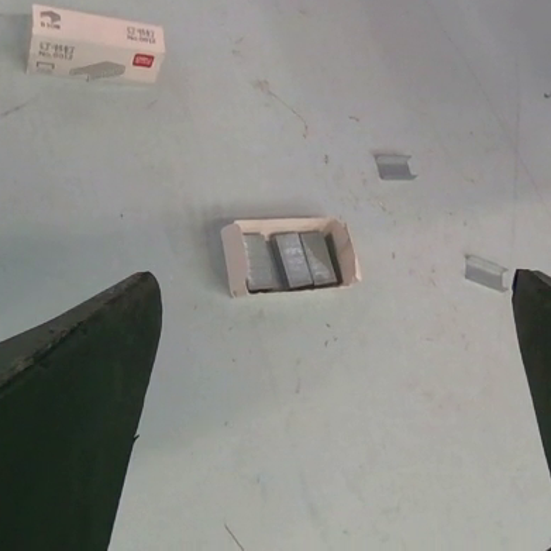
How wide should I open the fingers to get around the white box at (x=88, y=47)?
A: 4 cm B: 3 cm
B
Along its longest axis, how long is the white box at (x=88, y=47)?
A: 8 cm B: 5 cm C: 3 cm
B
